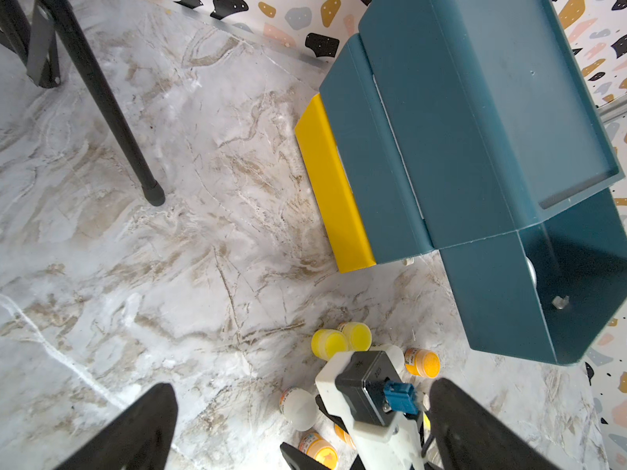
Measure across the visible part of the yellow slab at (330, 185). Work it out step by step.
Real size ≈ 19.7 cm
Edges: (306, 110), (358, 269)
Size in pixels = sqrt((358 - 306)^2 + (269 - 110)^2) = 167 px
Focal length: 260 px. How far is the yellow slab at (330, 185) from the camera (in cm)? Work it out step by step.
Distance = focal length * real size / size in pixels = 260 * 19.7 / 167 = 30.7 cm
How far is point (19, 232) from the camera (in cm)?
23.6
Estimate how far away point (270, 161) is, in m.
0.355
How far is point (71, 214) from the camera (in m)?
0.255
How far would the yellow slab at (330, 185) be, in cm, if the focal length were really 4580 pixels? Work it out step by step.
Distance = focal length * real size / size in pixels = 4580 * 19.7 / 167 = 540.3 cm
